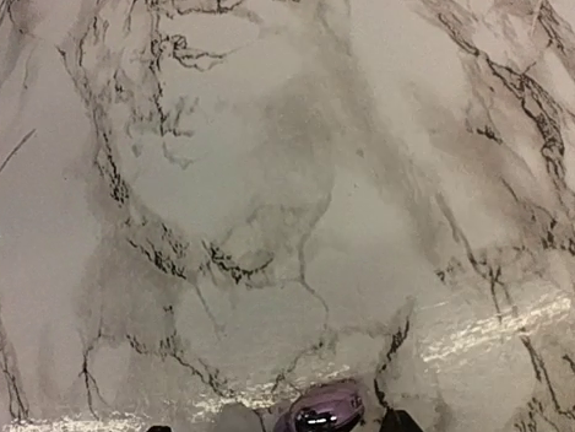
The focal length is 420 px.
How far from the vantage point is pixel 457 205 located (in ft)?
0.359

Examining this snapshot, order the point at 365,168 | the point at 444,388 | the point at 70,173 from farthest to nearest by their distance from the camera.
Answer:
the point at 70,173 → the point at 365,168 → the point at 444,388

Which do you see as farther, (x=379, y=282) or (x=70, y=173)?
(x=70, y=173)

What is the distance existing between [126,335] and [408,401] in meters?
0.084

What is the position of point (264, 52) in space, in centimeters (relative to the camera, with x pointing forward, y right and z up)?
(13.9, -0.8, 5.7)

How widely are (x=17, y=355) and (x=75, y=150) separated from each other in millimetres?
81

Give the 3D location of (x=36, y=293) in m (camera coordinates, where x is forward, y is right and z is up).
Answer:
(0.132, -0.091, -0.028)

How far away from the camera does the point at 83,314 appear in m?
0.125

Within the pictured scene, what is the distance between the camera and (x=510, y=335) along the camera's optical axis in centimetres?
9.6

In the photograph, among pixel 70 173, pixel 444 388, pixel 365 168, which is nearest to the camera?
pixel 444 388

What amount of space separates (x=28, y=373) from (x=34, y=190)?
7.1 centimetres

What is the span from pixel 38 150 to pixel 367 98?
0.426ft

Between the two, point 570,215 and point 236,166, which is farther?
point 236,166

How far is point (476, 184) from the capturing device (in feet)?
0.360

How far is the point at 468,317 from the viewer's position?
0.100 meters

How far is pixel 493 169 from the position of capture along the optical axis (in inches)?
4.32

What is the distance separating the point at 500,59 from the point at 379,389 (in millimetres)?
106

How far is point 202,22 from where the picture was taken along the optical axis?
0.494 feet

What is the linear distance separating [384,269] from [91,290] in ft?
0.303

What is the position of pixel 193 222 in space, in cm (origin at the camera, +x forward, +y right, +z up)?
(12.5, -2.8, -0.2)

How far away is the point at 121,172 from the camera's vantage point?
138 mm

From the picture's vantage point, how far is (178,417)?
0.108 m
